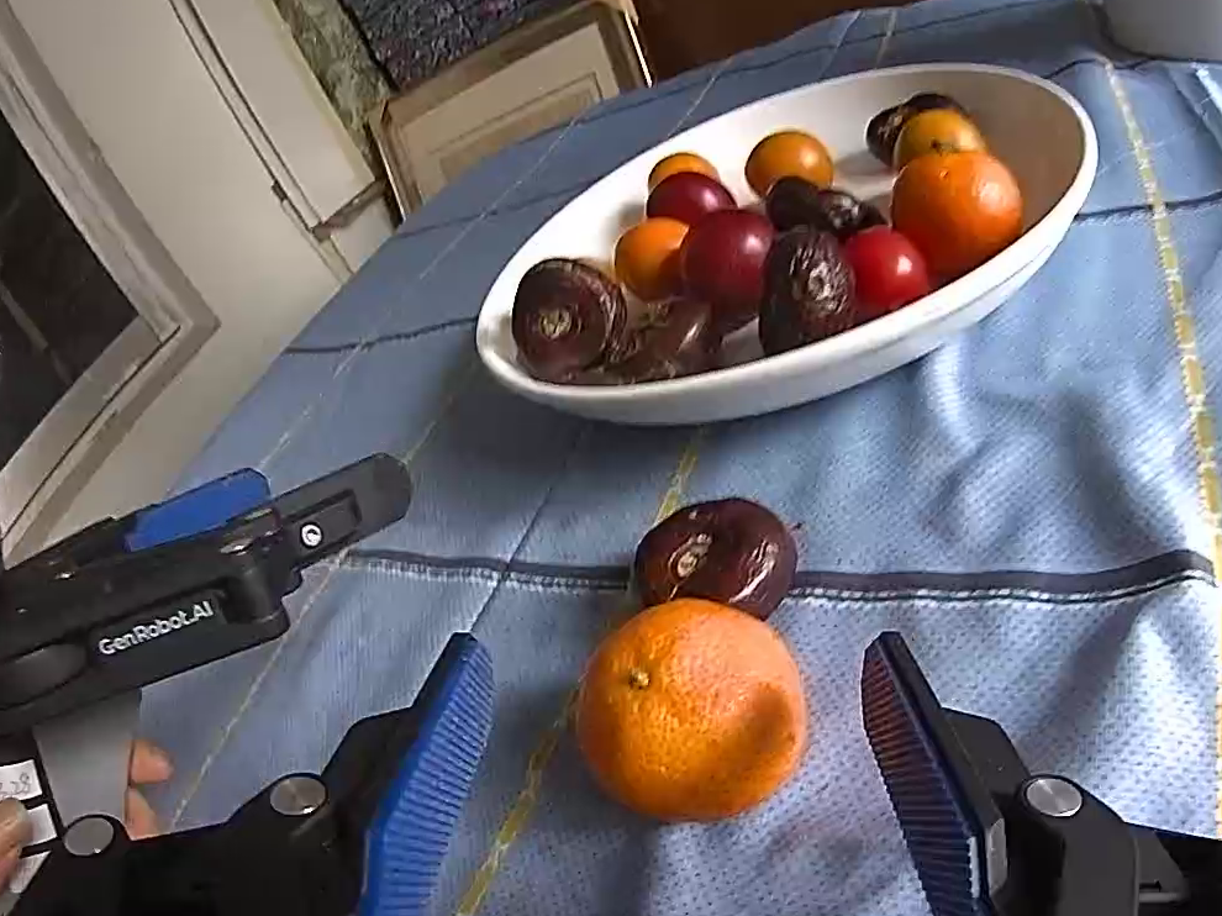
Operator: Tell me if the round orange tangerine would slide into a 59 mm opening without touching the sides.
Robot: yes
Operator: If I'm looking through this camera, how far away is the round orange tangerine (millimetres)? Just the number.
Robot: 134
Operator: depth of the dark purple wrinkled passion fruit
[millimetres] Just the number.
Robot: 184
